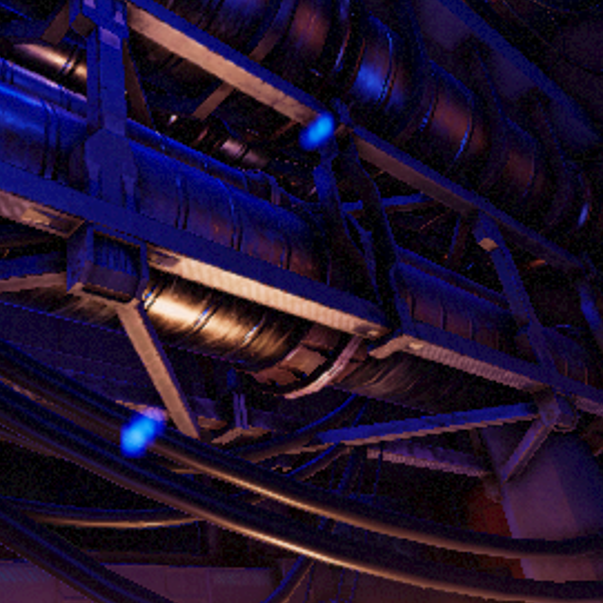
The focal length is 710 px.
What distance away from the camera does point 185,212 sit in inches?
188

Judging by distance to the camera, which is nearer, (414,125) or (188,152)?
(188,152)

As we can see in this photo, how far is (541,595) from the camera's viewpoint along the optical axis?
20.5 ft

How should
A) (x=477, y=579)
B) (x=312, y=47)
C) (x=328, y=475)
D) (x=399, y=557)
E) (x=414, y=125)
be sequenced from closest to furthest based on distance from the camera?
(x=399, y=557), (x=477, y=579), (x=312, y=47), (x=414, y=125), (x=328, y=475)

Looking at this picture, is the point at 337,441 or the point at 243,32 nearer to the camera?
the point at 243,32

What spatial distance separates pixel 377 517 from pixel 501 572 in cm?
801

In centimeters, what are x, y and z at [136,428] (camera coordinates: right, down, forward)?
(-102, 76, 431)

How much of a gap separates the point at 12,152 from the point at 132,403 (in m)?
2.53

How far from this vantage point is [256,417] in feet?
22.3

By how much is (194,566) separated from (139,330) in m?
4.85

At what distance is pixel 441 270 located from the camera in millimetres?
9097

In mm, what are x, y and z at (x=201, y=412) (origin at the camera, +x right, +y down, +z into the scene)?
(-914, 961, 6300)

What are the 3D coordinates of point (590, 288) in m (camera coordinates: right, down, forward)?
(3.72, -0.22, 9.68)

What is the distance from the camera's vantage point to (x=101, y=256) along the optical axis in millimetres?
3657

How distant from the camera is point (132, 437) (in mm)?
4315

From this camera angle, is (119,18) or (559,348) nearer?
(119,18)

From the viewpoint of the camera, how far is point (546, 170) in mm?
9383

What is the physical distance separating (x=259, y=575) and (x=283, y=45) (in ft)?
20.4

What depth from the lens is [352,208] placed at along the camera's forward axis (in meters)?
8.21

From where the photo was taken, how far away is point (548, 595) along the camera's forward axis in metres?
6.32

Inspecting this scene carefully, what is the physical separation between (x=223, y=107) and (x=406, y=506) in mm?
8608

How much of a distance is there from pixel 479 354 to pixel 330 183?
1946mm

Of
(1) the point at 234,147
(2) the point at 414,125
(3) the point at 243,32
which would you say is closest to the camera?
(3) the point at 243,32
